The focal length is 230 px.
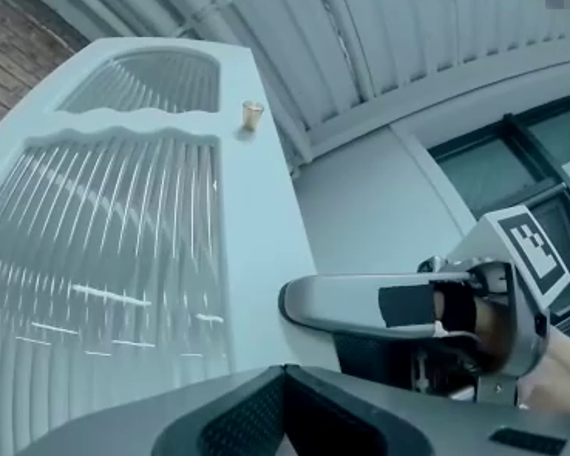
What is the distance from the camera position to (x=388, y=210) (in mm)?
1278

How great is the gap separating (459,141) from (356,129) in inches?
34.36

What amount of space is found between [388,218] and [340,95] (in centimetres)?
93.0

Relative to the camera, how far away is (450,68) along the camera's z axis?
1359 mm

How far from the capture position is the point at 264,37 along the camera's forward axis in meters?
1.14

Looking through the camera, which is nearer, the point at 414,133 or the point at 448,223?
the point at 448,223

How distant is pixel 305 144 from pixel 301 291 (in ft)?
4.35

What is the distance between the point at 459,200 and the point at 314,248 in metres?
0.86

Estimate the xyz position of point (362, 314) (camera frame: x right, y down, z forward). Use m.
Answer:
(0.036, 0.040, 0.101)

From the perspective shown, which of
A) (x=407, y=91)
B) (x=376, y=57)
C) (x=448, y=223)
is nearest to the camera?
(x=448, y=223)

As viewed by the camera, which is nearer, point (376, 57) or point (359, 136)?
point (376, 57)

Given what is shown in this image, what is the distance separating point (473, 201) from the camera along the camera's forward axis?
1.43 m

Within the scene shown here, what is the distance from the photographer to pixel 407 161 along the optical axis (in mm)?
1365

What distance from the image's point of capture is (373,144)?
154.1 cm

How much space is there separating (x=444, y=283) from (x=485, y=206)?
185.7 cm

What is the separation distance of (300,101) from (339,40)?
1.493 feet

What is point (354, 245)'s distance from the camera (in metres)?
1.28

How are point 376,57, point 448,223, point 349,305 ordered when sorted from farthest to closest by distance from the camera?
point 376,57
point 448,223
point 349,305

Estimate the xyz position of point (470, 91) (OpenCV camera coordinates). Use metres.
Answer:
(1.297, -0.993, 1.303)

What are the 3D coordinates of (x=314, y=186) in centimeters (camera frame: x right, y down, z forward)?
(20.2, -29.0, 160.5)

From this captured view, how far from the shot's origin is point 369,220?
1.30 m

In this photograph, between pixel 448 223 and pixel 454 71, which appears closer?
pixel 448 223

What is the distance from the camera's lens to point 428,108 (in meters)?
1.42
